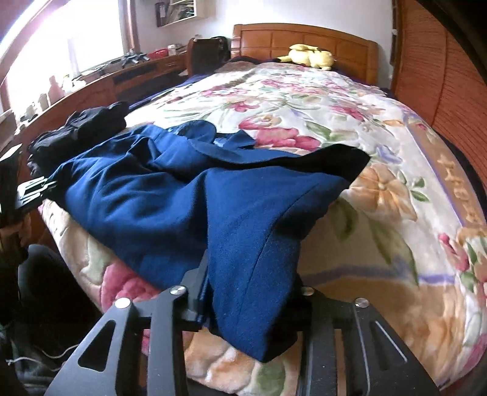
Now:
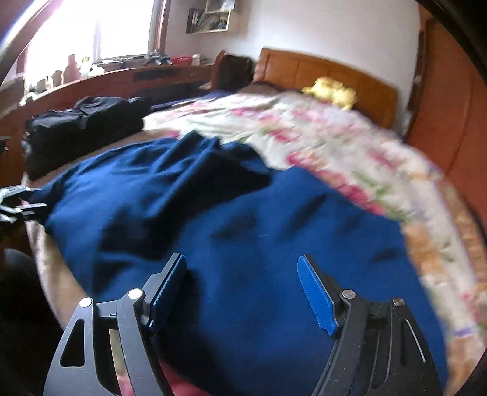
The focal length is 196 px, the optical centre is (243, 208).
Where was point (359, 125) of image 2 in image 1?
[335, 84]
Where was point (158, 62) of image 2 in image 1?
[135, 61]
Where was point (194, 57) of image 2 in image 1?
[169, 48]
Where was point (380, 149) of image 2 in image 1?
[352, 103]
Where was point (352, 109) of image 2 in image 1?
[331, 69]
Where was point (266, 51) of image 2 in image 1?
[238, 28]
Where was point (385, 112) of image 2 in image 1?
[367, 68]
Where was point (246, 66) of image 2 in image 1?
[220, 47]
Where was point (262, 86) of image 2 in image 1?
[239, 63]
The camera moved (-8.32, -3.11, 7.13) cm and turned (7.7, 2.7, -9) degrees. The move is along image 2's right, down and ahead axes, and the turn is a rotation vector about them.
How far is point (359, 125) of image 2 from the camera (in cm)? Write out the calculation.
Match in image 1: (335, 84)
Lens distortion: too large to triangulate
Depth by eye ≈ 101.5 cm
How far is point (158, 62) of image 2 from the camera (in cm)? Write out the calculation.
Match in image 1: (135, 61)
Lens distortion: too large to triangulate
Depth by eye ≈ 117.7 cm
